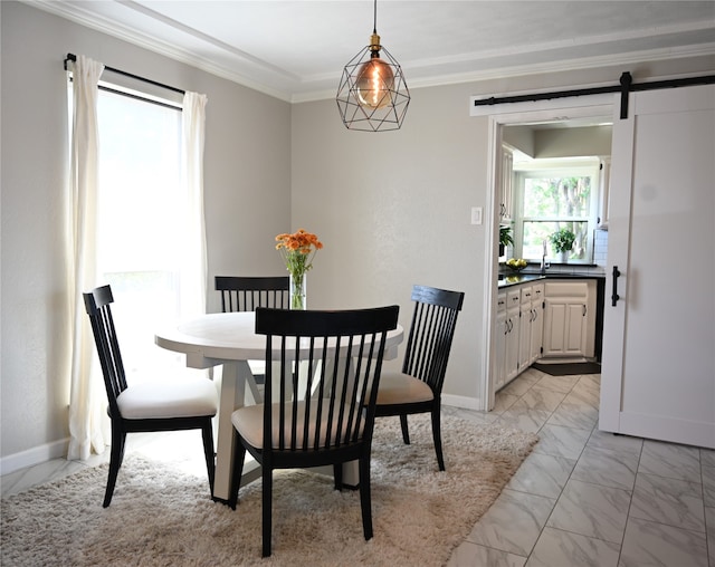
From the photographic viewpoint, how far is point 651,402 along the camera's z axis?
3602mm

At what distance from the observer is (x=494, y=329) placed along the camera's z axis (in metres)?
4.25

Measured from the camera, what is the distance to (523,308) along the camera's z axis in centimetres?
511

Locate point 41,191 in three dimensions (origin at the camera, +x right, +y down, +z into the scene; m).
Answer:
(-1.62, -0.47, 3.01)

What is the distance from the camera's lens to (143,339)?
3.65m

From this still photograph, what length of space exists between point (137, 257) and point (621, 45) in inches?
125

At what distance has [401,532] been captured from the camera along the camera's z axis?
239 centimetres

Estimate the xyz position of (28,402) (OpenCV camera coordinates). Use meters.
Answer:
(-1.69, 0.61, 3.02)

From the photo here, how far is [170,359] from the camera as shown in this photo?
3836mm

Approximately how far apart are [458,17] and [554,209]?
13.1 ft

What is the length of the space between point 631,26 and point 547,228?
3666mm

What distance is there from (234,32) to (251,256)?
1.65m

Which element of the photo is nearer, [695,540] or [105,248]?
[695,540]

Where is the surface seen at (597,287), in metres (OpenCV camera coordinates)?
(2.41, 0.04, 5.90)

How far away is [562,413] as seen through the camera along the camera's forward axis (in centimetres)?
415

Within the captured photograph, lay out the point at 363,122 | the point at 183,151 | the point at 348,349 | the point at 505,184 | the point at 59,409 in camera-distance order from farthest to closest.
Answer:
the point at 505,184, the point at 363,122, the point at 183,151, the point at 59,409, the point at 348,349

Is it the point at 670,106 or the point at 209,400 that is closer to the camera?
the point at 209,400

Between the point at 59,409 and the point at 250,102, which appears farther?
the point at 250,102

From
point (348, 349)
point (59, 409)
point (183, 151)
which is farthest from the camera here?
point (183, 151)

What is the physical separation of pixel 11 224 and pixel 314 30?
6.42 ft

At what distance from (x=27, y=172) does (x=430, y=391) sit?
7.54ft

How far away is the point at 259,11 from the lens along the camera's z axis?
3.17 metres

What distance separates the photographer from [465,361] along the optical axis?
4.30 meters
